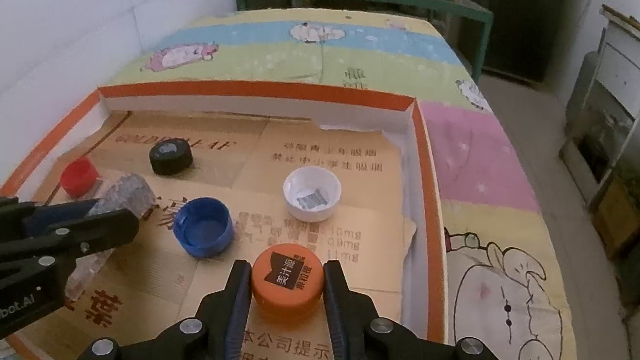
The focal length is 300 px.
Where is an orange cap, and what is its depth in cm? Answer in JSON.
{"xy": [288, 276], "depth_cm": 11.3}
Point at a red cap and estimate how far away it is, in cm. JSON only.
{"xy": [78, 177], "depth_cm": 17.4}
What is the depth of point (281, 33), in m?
0.407
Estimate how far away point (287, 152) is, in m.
0.201
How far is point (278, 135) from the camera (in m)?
0.216
